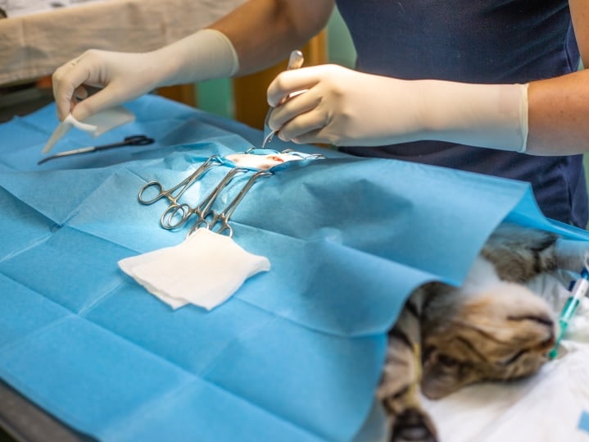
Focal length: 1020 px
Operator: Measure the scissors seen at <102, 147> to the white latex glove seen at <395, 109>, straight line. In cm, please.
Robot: about 44.6 cm
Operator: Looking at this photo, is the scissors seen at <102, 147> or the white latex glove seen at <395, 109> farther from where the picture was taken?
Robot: the scissors
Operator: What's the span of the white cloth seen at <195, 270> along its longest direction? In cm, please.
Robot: about 12.6 cm
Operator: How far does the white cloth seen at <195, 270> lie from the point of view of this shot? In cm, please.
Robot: about 89.8 cm
